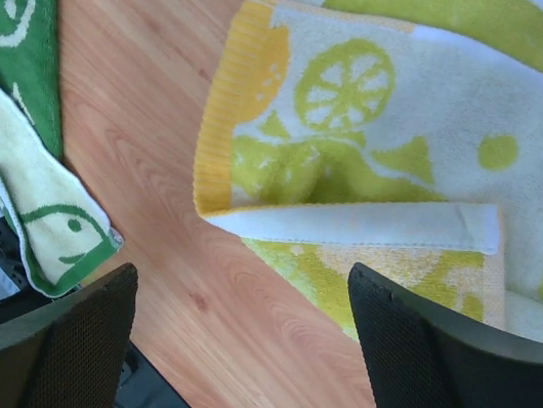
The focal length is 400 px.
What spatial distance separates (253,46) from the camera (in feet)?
0.562

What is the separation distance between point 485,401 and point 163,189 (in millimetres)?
222

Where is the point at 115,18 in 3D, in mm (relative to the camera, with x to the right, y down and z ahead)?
(-89, -105, 222)

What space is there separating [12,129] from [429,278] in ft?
0.992

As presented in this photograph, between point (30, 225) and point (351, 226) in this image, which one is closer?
point (351, 226)

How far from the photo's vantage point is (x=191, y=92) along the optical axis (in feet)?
0.712

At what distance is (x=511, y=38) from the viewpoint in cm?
14.2

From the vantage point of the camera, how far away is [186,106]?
8.74 inches

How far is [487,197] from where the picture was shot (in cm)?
16.4

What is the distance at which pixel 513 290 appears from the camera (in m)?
0.167

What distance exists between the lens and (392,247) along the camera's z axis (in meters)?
0.170

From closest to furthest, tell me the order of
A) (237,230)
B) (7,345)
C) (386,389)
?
(7,345) → (386,389) → (237,230)

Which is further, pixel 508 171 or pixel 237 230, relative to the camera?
pixel 237 230

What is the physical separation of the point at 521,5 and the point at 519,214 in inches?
2.97

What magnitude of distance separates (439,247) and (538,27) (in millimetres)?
84

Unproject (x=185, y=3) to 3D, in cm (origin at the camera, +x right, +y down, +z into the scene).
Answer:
(-4.3, -10.0, 19.8)

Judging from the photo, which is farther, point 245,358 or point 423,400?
point 245,358

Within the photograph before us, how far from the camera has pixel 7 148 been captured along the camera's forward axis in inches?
11.72

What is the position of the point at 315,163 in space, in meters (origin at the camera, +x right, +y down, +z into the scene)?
(0.020, -0.018, 0.184)

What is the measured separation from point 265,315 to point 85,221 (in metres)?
0.162

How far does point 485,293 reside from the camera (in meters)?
0.160

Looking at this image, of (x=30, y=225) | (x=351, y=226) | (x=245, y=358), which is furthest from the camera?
(x=30, y=225)

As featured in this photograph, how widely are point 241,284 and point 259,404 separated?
0.355 feet
